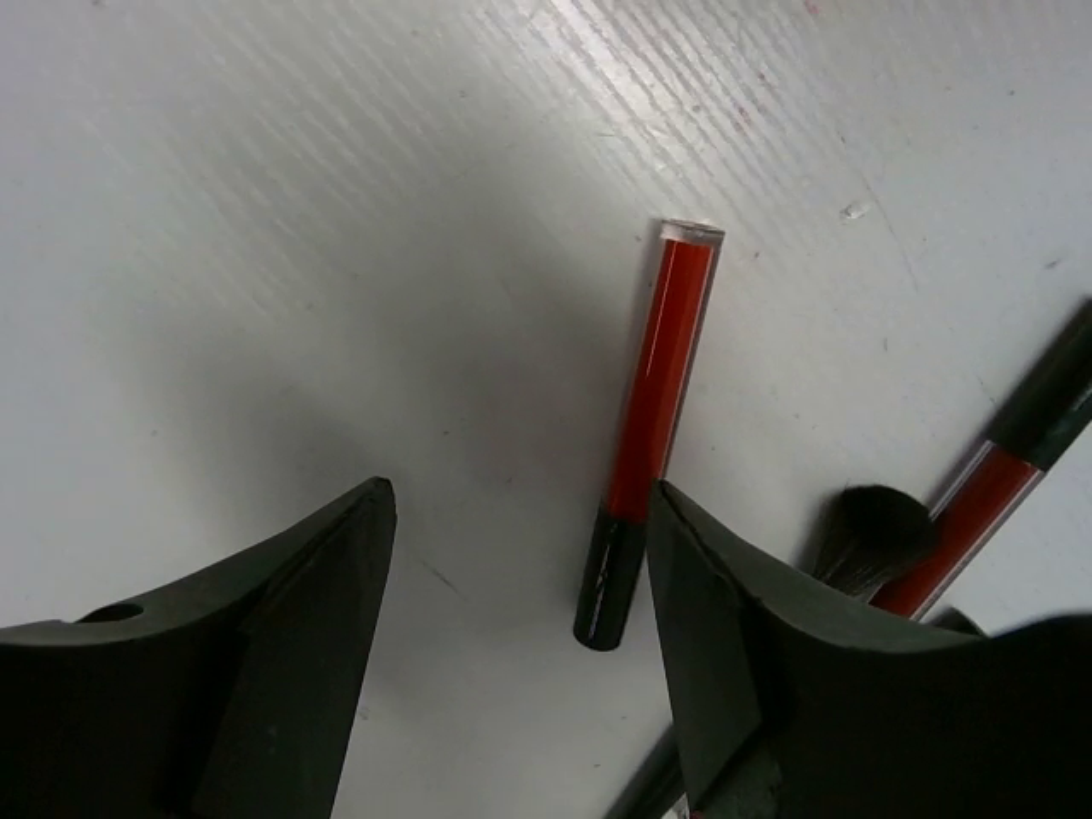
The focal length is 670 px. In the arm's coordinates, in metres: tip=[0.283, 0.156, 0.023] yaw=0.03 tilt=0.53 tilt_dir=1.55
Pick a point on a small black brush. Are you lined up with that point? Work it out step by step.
Small black brush: at (877, 529)
Going straight down, the gripper lands at: (519, 467)
Offset right in the image ≈ 0.088 m
Offset up in the image ≈ -0.014 m
Image right, in the arm's axes = (cos(yaw), sin(yaw)) = (cos(0.03), sin(0.03)) = (1.000, 0.030)
Image up, in the arm's axes = (-sin(yaw), cos(yaw)) = (-0.030, 1.000)
Move = offset right × image right + offset up × image up = 0.088 × (1.000, 0.030) + (-0.014) × (-0.030, 1.000) = (0.088, -0.011) m
Target = tip + move = (0.283, 0.156) + (0.088, -0.011) = (0.371, 0.145) m
Distance to move = √(0.088² + (-0.011)²) = 0.089 m
Lined up (within 0.02 m)? 0.089 ≥ 0.02, so no
